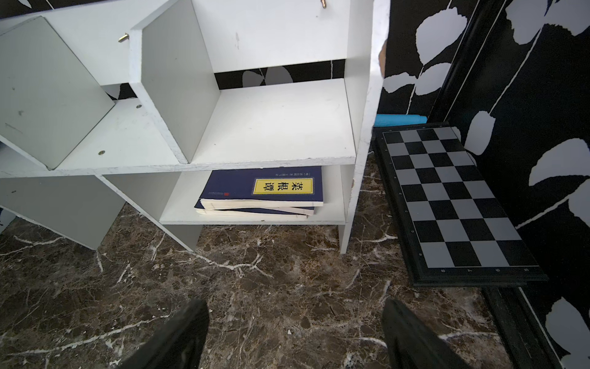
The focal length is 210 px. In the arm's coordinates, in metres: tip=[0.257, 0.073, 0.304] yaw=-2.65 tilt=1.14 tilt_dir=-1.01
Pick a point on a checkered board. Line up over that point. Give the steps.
Checkered board: at (466, 247)
Where the gripper would land: (319, 350)
Gap right in the image: about 0.253 m
Gap up in the image: about 0.128 m
Image right, in the arm's axes = (cos(yaw), sin(yaw)) = (cos(-2.65), sin(-2.65)) = (-0.882, -0.472)
Image up, in the arm's axes = (-sin(yaw), cos(yaw)) = (0.472, -0.882)
Move = gap right * image right + gap up * image up = 0.253 * (-0.882, -0.472) + 0.128 * (0.472, -0.882) = (-0.163, -0.232) m
New position = tip + move = (0.257, 0.073) + (-0.163, -0.232) = (0.094, -0.159) m
Length of the move = sqrt((-0.163)^2 + (-0.232)^2) = 0.284 m
Lined up before the move (within 0.02 m)? 0.284 >= 0.02, so no
